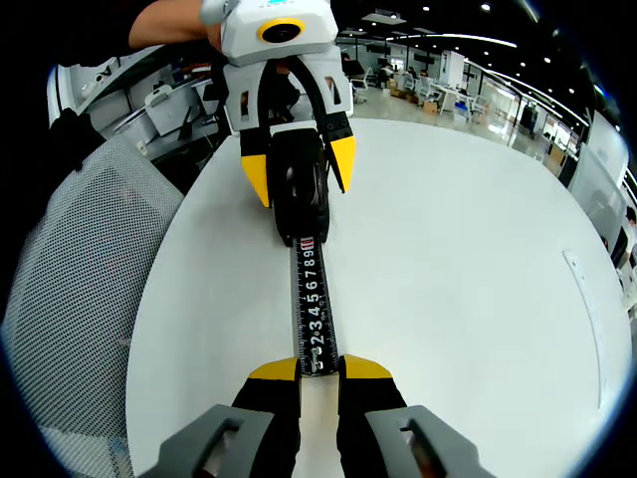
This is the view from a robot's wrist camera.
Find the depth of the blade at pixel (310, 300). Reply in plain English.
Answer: 0.140 metres from the camera.
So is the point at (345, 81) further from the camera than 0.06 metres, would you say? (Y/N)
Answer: Y
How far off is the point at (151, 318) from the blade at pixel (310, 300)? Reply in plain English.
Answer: 0.152 metres
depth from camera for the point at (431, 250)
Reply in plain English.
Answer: Looks like 0.171 metres.
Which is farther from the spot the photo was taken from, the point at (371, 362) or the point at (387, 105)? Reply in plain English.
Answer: I think the point at (387, 105).
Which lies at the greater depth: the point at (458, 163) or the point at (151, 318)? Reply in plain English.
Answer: Farther: the point at (458, 163)
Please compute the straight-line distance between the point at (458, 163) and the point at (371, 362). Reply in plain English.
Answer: approx 0.343 metres
